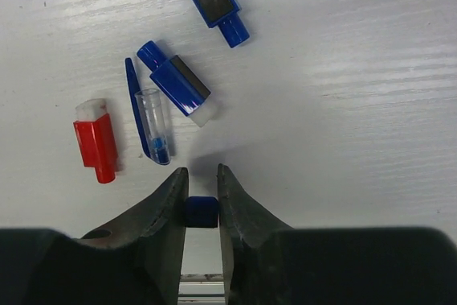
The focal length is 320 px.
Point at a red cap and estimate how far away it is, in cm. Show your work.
Location: (95, 134)
Edge pixels: (87, 102), (107, 182)
Size in pixels = sqrt((107 - 87)^2 + (182 - 102)^2) = 82 px
True size ≈ 4.0 cm
Depth = focal length * true size / size in pixels = 320 * 4.0 / 82 = 15.6 cm
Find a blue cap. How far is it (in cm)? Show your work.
Location: (234, 30)
Edge pixels: (225, 17), (240, 42)
Size in pixels = sqrt((240 - 225)^2 + (42 - 17)^2) = 29 px
True size ≈ 1.1 cm
Depth = focal length * true size / size in pixels = 320 * 1.1 / 29 = 12.1 cm
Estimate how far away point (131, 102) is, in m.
0.142
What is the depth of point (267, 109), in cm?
13.7
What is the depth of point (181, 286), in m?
0.210
